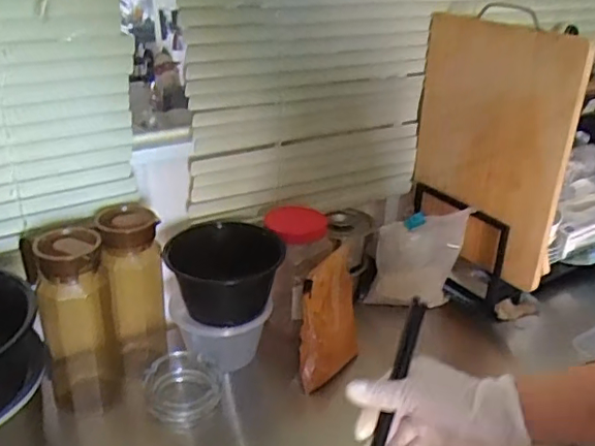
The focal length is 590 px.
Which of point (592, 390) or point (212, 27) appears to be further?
point (212, 27)

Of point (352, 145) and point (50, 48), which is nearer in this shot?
point (50, 48)

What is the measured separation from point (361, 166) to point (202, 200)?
30.1cm

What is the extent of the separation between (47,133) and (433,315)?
2.202 feet

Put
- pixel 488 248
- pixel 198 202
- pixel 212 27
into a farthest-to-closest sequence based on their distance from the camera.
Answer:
pixel 488 248 → pixel 198 202 → pixel 212 27

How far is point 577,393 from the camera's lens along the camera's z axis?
432mm

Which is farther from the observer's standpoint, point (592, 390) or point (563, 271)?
point (563, 271)

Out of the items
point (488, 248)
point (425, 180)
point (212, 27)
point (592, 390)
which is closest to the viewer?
point (592, 390)

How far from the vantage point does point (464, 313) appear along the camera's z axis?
1.022 meters

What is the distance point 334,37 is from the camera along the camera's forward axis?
0.878 metres

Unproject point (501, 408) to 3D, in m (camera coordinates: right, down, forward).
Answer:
(0.152, 0.138, 0.439)

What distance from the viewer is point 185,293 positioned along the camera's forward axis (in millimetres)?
800

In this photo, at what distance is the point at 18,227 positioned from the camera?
2.386 ft

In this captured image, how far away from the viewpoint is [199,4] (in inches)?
30.05

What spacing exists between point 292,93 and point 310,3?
0.422 ft

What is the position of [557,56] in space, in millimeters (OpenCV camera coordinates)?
(344, -221, 780)

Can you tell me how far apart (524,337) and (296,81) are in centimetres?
57.9

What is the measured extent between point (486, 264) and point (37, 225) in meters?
0.711

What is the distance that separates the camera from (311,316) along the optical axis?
32.02 inches

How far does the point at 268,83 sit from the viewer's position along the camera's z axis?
33.43 inches

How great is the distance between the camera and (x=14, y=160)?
0.692 meters

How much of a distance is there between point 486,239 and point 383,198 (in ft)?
0.635

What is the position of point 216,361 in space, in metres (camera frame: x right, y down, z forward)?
(-0.115, 0.197, 0.838)
